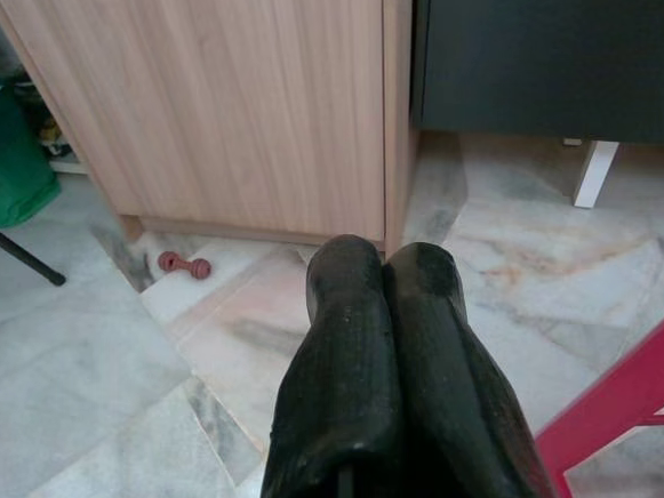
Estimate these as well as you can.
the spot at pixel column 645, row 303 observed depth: 81 centimetres
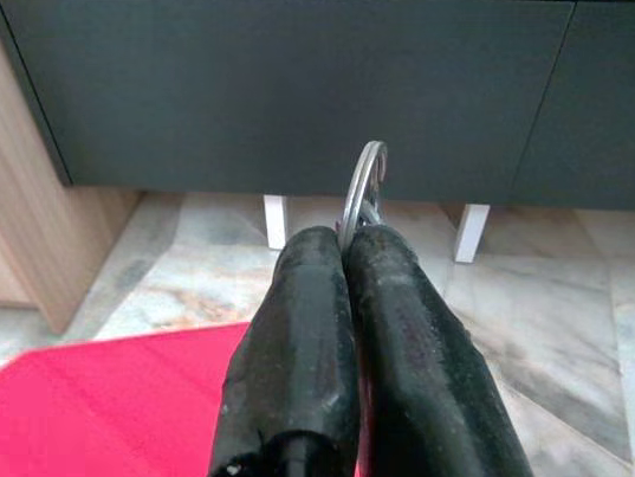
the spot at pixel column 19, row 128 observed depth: 74 centimetres
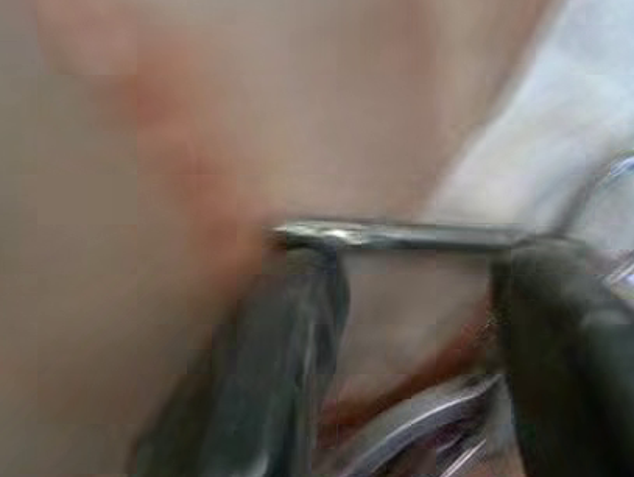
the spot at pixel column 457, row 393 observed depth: 13 centimetres
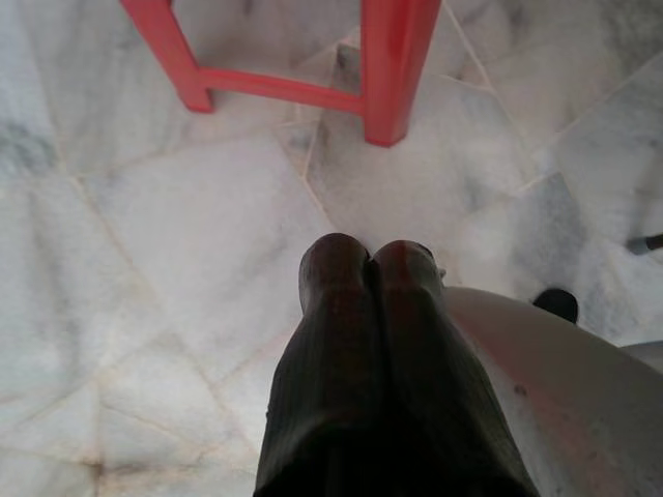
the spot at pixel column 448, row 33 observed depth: 63 centimetres
